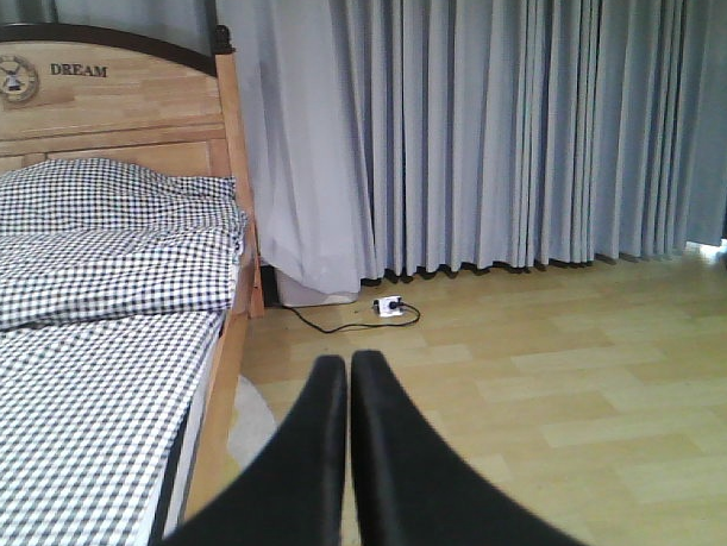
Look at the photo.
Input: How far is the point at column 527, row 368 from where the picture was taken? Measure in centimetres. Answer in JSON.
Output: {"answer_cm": 198.5}
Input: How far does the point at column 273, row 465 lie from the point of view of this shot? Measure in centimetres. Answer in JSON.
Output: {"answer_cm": 7.9}
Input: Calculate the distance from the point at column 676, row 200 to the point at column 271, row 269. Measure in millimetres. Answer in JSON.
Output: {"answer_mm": 1847}
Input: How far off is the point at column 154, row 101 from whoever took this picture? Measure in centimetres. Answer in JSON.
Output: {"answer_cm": 209.7}
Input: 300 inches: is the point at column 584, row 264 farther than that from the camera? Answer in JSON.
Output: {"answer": false}
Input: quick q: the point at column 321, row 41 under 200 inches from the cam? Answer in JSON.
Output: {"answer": true}
